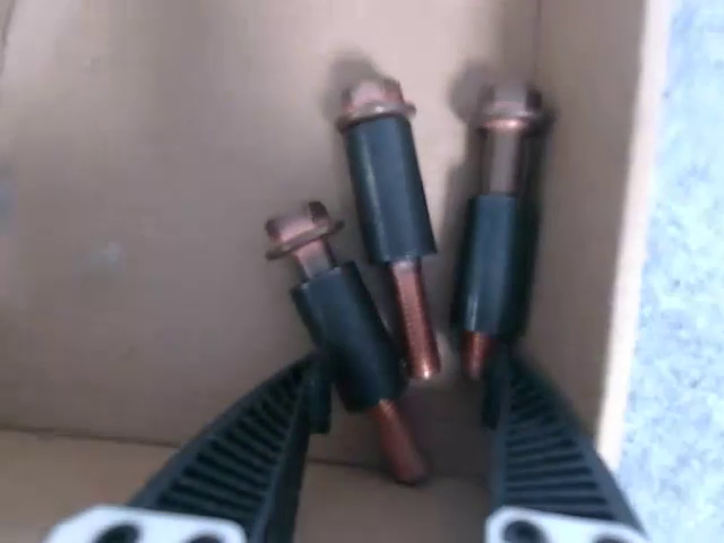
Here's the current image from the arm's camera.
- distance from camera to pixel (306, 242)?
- roughly 4.9 in
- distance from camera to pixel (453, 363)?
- roughly 5.5 in
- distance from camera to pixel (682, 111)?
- roughly 5.9 in
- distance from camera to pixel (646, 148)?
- roughly 3.8 in
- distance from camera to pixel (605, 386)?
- roughly 3.7 in
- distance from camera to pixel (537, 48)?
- roughly 5.7 in
